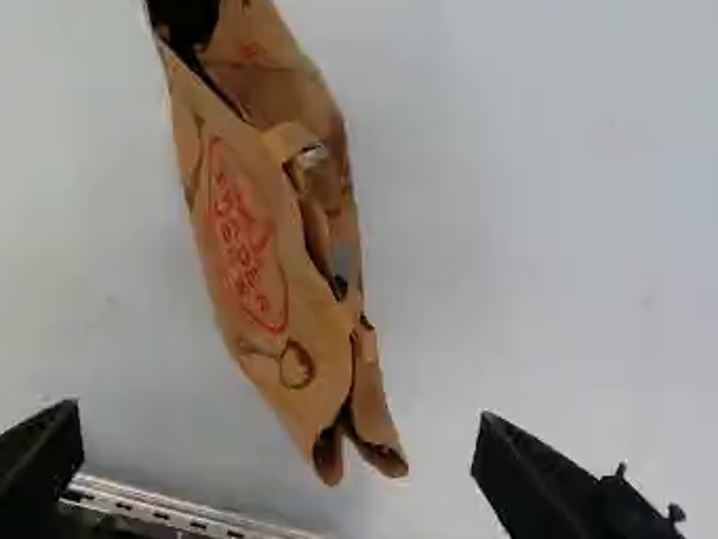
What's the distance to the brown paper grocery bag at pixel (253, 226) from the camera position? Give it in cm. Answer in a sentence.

It's about 40.1 cm away.

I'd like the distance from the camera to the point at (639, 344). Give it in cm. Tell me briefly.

74.7 cm from the camera.

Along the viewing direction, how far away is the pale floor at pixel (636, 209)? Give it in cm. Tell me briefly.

71.3 cm or so.

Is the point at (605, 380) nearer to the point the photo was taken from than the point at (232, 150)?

nope

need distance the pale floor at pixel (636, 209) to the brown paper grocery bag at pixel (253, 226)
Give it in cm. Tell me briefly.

About 53.4 cm, straight-line.

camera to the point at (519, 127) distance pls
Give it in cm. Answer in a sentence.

It's roughly 67.2 cm from the lens.

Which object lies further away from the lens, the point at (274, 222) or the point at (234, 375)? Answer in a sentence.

The farther one is the point at (234, 375).

